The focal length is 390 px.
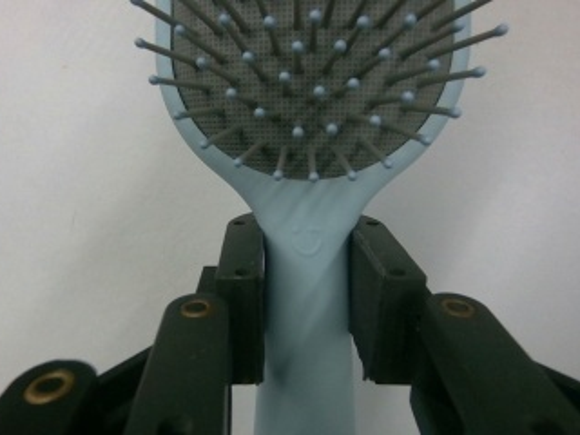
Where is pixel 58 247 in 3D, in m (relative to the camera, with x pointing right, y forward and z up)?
(-0.112, 0.183, -0.014)

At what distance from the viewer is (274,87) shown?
0.085 meters

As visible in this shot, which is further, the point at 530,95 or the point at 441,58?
the point at 530,95

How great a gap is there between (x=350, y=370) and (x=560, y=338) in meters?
0.105

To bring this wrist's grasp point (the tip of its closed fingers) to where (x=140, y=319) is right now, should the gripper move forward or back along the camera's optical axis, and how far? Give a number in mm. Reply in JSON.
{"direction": "forward", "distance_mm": 54}

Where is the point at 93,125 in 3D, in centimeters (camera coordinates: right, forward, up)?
(-10.7, 20.7, 5.0)

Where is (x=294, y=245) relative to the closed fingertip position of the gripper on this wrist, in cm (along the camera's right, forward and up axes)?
(-0.3, -2.3, 0.1)

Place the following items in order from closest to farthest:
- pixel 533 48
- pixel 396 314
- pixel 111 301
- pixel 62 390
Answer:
pixel 62 390, pixel 396 314, pixel 111 301, pixel 533 48

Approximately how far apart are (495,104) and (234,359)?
6.84 inches

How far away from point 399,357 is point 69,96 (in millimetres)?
223

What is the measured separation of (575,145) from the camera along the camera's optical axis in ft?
0.581

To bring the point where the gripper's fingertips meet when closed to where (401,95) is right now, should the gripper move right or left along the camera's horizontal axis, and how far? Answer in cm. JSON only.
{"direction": "right", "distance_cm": 1.9}

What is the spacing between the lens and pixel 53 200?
0.193 meters

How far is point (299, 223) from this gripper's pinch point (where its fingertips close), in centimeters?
2.4

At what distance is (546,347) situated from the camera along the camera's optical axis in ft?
0.494

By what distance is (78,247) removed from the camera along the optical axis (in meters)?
0.182

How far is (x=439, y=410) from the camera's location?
67 millimetres

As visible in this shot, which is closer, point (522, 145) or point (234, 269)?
point (234, 269)

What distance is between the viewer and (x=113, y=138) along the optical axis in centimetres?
20.3

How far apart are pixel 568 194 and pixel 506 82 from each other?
0.061m

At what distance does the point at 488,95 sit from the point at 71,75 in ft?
0.737

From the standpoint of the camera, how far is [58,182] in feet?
0.646

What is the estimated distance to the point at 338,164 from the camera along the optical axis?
0.289 ft

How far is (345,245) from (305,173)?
20 mm

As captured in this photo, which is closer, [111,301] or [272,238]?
[272,238]

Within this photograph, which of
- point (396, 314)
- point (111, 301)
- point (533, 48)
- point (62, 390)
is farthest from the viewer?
point (533, 48)

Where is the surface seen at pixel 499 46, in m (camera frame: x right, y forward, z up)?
(0.103, 0.199, 0.085)
